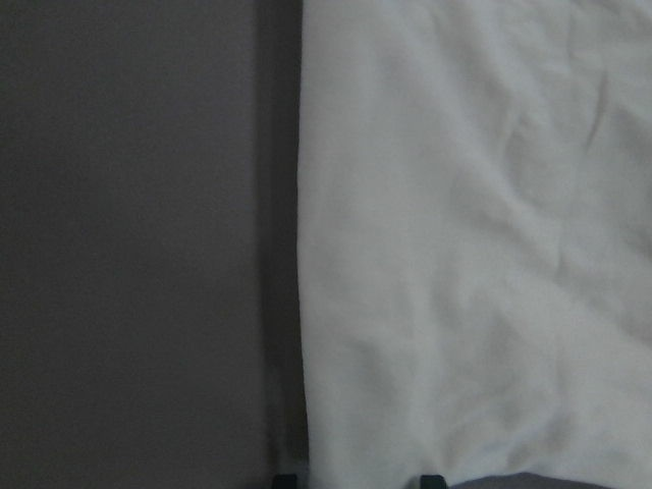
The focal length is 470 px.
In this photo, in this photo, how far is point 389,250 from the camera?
0.492ft

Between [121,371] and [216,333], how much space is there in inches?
1.11

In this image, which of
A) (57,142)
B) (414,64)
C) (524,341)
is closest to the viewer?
(57,142)

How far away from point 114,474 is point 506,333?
13.2 centimetres

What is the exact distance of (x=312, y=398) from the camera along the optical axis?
144mm

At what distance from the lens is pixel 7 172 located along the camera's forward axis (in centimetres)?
12.1

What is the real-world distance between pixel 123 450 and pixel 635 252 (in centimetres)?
19.0

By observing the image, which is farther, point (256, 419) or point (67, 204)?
point (256, 419)

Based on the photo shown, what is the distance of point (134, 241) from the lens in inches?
5.23

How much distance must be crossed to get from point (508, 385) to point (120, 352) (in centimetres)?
12.5

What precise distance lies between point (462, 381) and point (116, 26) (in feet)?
0.487

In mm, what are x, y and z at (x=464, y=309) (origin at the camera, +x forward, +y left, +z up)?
(160, -46, -21)

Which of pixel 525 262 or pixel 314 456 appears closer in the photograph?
pixel 314 456

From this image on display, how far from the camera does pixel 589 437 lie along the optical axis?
170 millimetres

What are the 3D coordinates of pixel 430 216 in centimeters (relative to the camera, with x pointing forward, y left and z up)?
(15.5, -3.4, 1.0)

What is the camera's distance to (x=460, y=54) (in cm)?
15.1

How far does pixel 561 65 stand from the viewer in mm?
165

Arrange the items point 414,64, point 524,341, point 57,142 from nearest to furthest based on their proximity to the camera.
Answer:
point 57,142 → point 414,64 → point 524,341

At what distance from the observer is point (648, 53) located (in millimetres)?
169

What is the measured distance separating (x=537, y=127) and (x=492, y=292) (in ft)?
0.192

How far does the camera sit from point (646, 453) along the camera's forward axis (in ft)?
0.587

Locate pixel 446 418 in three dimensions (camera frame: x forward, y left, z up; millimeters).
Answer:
(155, -39, -56)
